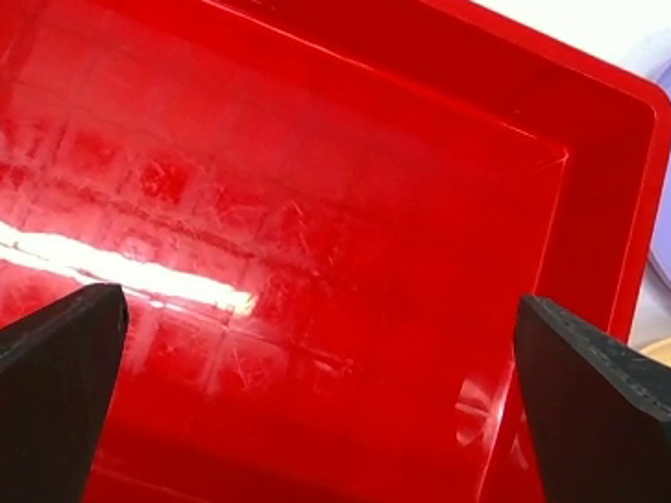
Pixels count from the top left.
Prompt: Distance from camera: which is greater, the point at x=536, y=200 or the point at x=544, y=368?
Response: Of the two, the point at x=536, y=200 and the point at x=544, y=368, the farther is the point at x=536, y=200.

Prompt: Report the point-to-point distance between the point at x=209, y=315 and the point at x=536, y=200. In meters, please.
Response: The straight-line distance between the point at x=209, y=315 and the point at x=536, y=200 is 0.200 m.

Prompt: How far does the camera sit from the point at x=209, y=315? In meters, please.
Response: The picture puts the point at x=209, y=315 at a depth of 0.376 m.

Prompt: Say the depth of the point at x=520, y=121. In meters, please.
Response: The point at x=520, y=121 has a depth from the camera of 0.421 m.

